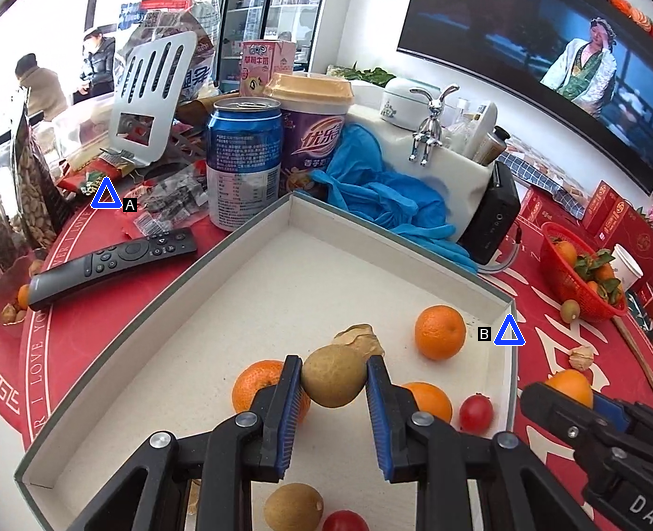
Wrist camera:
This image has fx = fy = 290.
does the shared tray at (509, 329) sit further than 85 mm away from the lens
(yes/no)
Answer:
Yes.
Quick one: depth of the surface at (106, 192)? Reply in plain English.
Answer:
The camera is 271 mm from the surface at (106, 192).
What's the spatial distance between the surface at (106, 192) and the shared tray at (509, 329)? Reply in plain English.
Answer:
They're about 437 mm apart.
